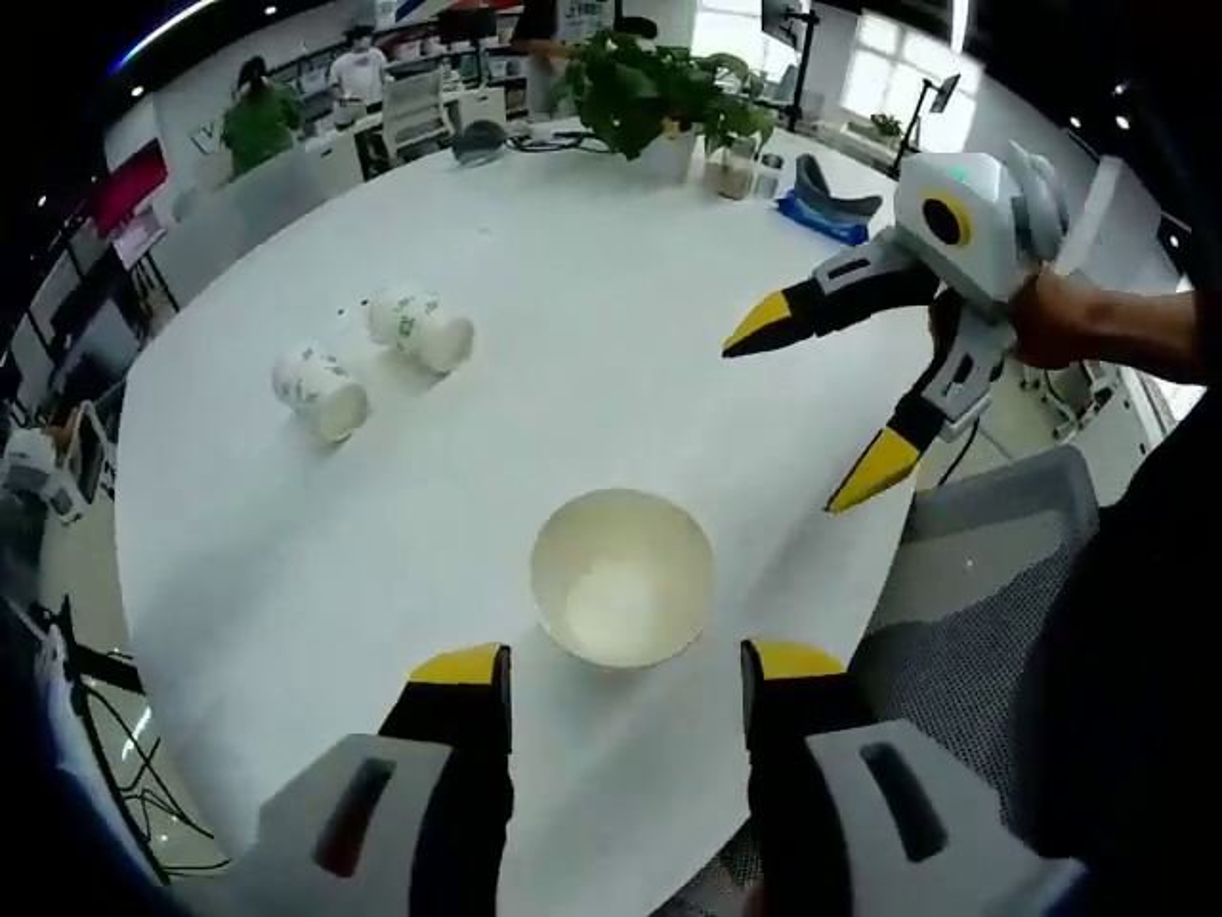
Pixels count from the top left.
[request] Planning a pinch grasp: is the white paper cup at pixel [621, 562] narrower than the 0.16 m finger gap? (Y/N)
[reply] Y.
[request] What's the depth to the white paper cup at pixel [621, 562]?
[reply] 157 mm.
